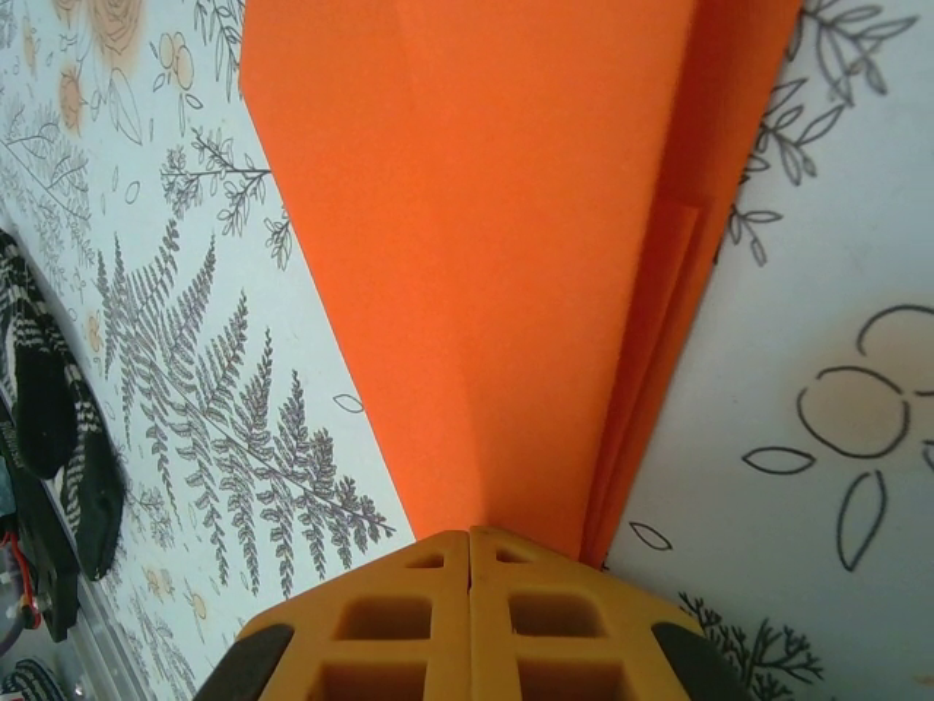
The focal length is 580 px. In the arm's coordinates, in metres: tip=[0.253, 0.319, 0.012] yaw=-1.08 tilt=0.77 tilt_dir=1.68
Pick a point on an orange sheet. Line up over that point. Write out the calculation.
Orange sheet: at (469, 154)
Going straight down, the gripper lands at: (481, 553)
Error right in the picture ≈ 0.002 m
Error up in the picture ≈ 0.063 m
Picture right, in the arm's axes = (cos(yaw), sin(yaw)) = (cos(-1.08), sin(-1.08)) = (0.471, -0.882)
Picture up, in the arm's axes = (-sin(yaw), cos(yaw)) = (0.882, 0.471)
Move = error right × picture right + error up × picture up = 0.002 × (0.471, -0.882) + 0.063 × (0.882, 0.471) = (0.057, 0.028) m
New position = tip + move = (0.253, 0.319) + (0.057, 0.028) = (0.310, 0.347) m
Length of the move = √(0.057² + 0.028²) = 0.064 m
Already lined up (within 0.02 m)? 0.064 ≥ 0.02, so no
